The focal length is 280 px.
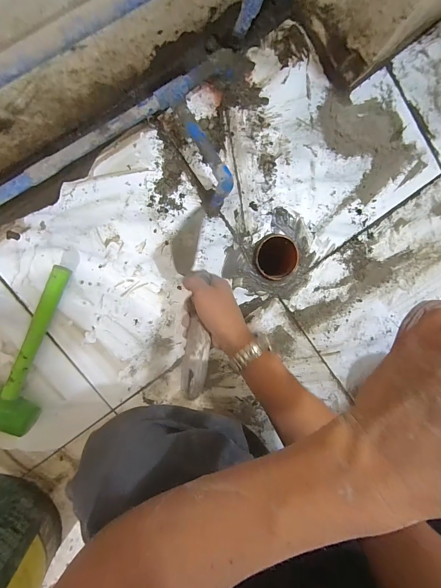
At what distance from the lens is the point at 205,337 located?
0.401 m

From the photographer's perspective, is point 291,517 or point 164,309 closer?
point 291,517

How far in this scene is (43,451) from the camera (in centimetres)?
57.0

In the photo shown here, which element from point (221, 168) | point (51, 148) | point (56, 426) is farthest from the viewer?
point (56, 426)

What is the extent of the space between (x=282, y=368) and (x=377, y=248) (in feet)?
1.200

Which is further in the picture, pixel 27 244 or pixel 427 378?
pixel 27 244

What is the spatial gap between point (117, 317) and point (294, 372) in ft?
1.237

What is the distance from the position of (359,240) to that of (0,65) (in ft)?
1.921

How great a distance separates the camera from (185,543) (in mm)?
181

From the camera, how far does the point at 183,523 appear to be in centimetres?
18.9

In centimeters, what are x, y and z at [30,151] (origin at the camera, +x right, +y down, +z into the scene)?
(-32.9, -24.7, 48.6)

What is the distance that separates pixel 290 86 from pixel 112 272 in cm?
47.5

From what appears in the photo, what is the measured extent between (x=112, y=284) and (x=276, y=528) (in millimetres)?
479

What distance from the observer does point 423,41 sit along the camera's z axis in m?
0.516

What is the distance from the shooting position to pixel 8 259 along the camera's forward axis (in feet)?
1.751

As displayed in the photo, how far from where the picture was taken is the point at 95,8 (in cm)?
27.6

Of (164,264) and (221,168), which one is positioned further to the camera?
(164,264)

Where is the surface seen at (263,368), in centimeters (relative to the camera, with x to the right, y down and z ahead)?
(5.6, 9.8, 36.6)

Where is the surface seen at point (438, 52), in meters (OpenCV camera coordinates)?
(0.405, -0.448, 0.521)

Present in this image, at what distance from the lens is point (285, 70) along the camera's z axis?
19.62 inches

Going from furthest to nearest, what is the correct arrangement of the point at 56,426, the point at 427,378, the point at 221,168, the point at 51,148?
the point at 56,426, the point at 51,148, the point at 221,168, the point at 427,378

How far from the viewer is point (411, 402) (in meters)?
0.156

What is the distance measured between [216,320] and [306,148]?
14.94 inches
